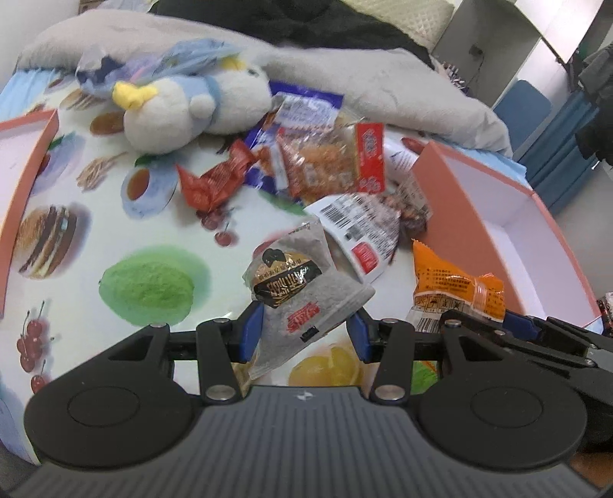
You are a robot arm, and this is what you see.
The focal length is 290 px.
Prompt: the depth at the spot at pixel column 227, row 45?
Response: approximately 12.6 in

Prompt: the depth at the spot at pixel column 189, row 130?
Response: approximately 11.9 in

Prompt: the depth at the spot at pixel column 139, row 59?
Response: approximately 14.7 in

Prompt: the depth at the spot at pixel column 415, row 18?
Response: approximately 54.6 in

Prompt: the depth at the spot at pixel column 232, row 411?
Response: approximately 2.1 in

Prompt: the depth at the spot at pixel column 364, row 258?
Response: approximately 12.5 in

